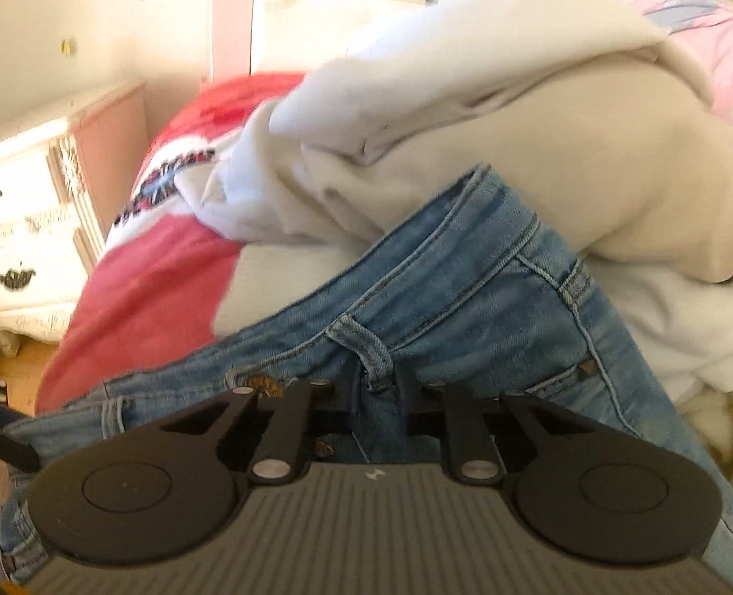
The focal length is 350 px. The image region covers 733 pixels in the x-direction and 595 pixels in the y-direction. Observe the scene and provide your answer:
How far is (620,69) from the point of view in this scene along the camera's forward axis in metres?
0.130

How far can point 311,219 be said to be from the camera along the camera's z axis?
0.227 metres

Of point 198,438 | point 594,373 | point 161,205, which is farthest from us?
point 161,205

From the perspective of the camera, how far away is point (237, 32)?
1.842 feet

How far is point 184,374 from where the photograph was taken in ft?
0.533

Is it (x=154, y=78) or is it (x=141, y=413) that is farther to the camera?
(x=154, y=78)

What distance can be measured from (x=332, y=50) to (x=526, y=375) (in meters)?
0.753

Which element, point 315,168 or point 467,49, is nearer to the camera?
point 467,49

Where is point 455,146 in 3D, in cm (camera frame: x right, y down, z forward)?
(4.4, -7.5, 16.2)

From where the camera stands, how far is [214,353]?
0.557 feet

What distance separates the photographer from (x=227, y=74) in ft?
2.013

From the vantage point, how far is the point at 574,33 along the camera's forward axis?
13.1 cm

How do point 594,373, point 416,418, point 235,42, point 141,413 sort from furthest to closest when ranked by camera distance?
point 235,42, point 141,413, point 594,373, point 416,418

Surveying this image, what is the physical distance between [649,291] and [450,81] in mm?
151

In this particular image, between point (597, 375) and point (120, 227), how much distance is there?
0.359 meters

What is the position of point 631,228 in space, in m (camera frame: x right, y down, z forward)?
(0.131, -0.033, 0.139)

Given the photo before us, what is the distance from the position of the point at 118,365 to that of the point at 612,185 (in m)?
0.274

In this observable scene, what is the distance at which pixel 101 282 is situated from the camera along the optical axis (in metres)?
0.208

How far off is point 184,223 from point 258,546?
0.871ft

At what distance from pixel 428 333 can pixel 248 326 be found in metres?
0.094

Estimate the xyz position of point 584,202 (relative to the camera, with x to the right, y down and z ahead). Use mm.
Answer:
(102, -43, 139)

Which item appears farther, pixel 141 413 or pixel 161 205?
pixel 161 205

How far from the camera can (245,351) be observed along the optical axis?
16.4 cm
